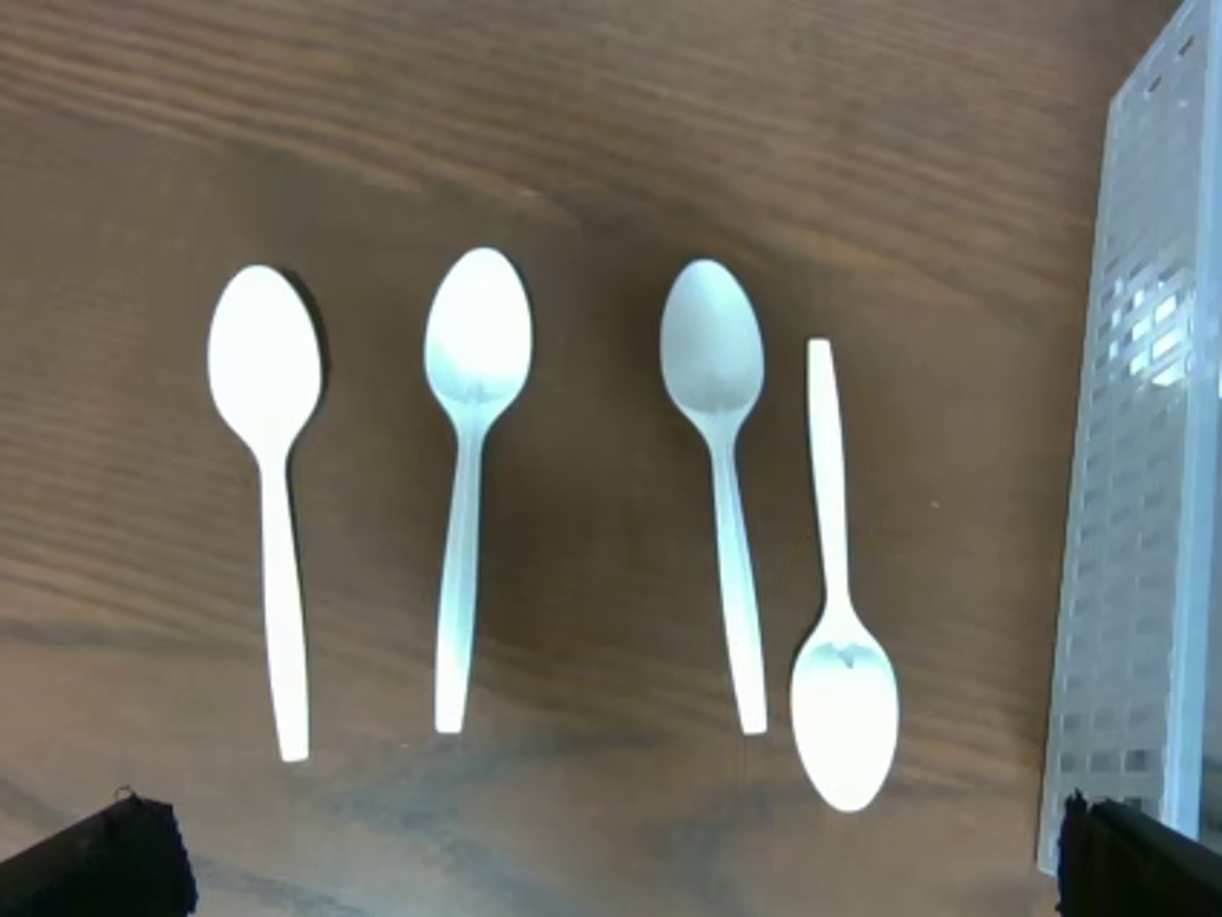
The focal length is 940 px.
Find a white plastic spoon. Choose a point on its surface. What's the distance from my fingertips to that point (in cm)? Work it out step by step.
Where the fingertips would meet: at (603, 851), depth ≈ 9.5 cm
White plastic spoon: at (263, 333), depth ≈ 32.5 cm
Forward = object depth − fingertip depth = 32.5 − 9.5 = 23.0 cm
Right of the fingertips ≈ -12.1 cm
Down from the fingertips ≈ -9.9 cm
Straight-line distance = √(forward² + right² + down²) = √(23.0² + (-12.1)² + (-9.9)²) = 27.8 cm
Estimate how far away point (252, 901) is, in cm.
28.9
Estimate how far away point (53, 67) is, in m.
0.353
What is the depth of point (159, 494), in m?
0.317
